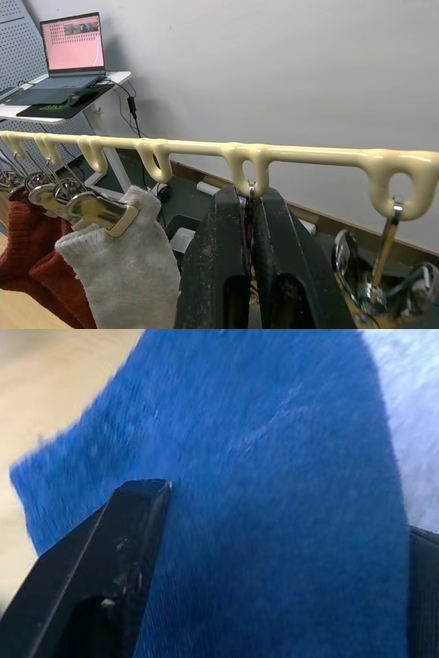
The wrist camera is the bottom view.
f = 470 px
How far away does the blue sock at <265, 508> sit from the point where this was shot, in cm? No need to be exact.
10 cm
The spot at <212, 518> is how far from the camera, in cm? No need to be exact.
10 cm
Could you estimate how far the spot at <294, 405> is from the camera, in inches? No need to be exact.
4 in
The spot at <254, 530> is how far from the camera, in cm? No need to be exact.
9 cm
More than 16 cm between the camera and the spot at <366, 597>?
Nope
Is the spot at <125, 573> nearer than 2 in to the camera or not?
Nope
